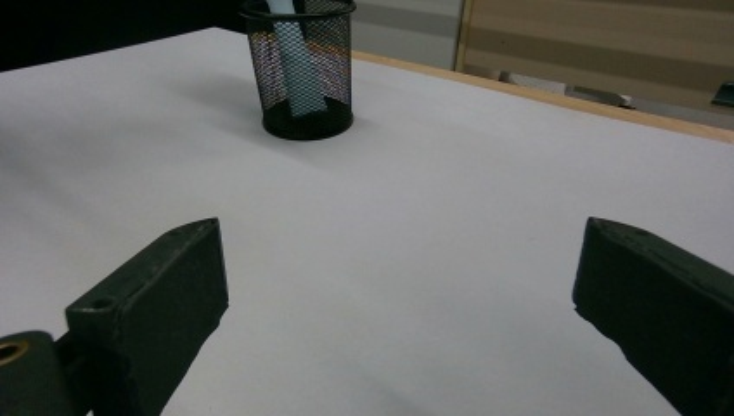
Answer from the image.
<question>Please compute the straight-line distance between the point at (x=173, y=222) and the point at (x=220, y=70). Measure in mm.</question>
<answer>298 mm.</answer>
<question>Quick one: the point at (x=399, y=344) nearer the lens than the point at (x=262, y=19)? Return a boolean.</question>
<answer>True</answer>
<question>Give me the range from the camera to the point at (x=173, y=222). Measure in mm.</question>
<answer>233 mm.</answer>
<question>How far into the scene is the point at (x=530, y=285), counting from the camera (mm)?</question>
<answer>196 mm.</answer>
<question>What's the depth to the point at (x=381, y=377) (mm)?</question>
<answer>156 mm.</answer>
